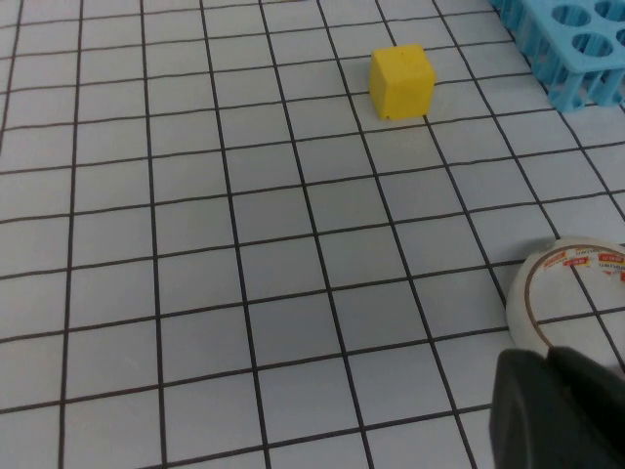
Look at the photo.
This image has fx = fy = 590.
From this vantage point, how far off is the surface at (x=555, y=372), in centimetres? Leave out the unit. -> 10.1
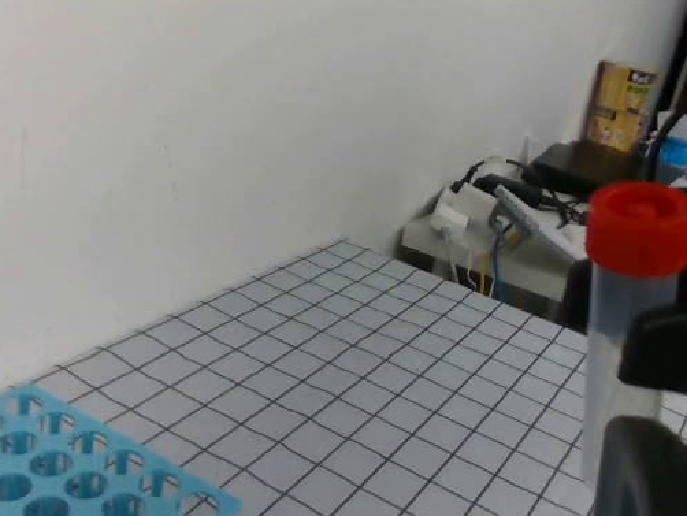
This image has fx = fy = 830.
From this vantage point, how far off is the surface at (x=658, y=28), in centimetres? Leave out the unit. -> 196.0
